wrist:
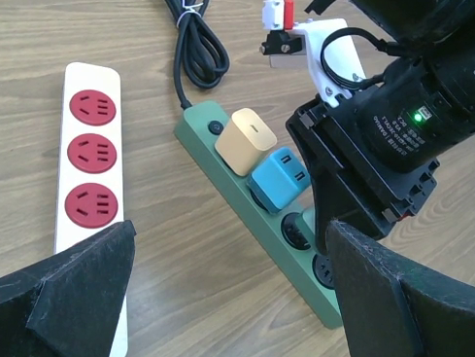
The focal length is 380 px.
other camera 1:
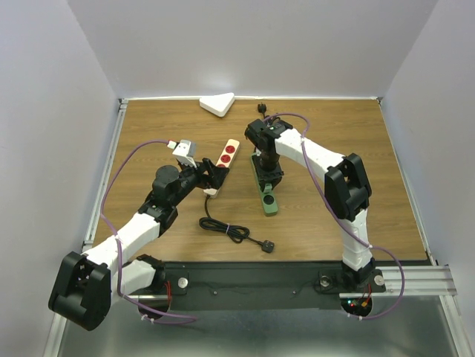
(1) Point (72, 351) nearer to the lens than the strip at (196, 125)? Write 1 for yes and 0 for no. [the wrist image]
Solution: 1
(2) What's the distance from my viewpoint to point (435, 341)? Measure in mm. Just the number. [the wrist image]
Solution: 66
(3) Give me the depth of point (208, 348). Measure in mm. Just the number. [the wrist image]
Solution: 294
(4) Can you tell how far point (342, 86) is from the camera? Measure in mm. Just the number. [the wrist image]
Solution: 251
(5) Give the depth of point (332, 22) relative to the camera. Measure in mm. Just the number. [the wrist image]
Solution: 258
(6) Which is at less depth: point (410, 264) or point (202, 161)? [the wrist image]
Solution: point (410, 264)
